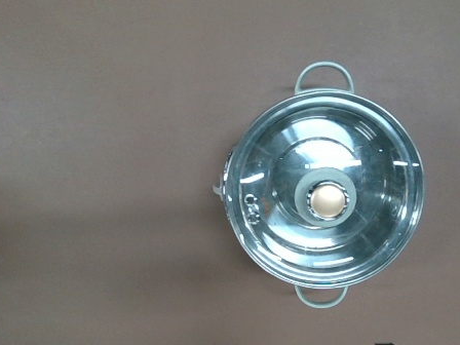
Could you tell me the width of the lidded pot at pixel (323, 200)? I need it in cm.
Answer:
25
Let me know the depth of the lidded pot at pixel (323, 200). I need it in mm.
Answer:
434
